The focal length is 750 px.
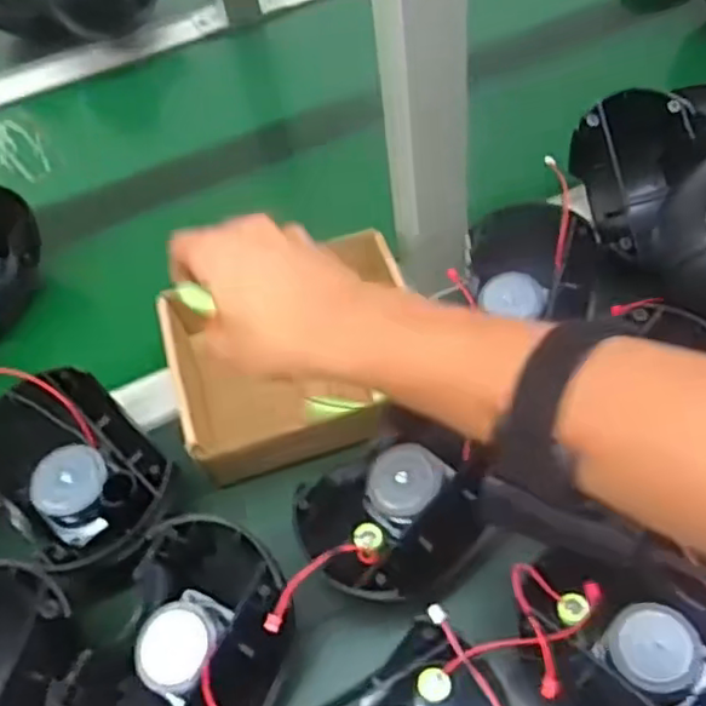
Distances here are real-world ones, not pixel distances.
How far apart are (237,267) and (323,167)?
0.619m

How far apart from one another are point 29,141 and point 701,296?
633 millimetres

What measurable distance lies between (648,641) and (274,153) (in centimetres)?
75.1

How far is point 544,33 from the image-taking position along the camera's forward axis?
774mm

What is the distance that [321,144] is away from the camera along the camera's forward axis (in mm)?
947

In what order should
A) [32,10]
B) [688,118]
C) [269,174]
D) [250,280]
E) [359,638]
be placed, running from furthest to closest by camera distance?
[269,174] → [32,10] → [688,118] → [359,638] → [250,280]

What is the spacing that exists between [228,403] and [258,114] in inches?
20.85

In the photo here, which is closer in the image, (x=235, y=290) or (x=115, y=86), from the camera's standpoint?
(x=235, y=290)

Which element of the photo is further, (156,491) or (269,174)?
(269,174)

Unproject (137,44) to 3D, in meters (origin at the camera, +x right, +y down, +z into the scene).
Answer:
(-0.235, -0.341, 0.834)

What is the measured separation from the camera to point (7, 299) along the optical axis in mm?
597

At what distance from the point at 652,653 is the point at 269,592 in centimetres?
19.4

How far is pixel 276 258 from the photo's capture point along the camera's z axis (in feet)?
1.233

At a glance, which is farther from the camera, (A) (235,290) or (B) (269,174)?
(B) (269,174)

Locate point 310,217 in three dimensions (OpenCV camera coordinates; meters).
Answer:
(-0.055, -0.183, 1.007)

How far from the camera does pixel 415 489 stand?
1.423ft

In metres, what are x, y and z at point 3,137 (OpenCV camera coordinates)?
(-0.346, -0.216, 0.767)

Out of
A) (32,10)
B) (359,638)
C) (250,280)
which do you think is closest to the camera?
(250,280)

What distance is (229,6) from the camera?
81.1cm

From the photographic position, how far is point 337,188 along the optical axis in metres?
0.980

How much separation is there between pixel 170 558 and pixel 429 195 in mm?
276

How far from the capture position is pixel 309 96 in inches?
35.74

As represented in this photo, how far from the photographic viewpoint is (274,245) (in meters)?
0.381
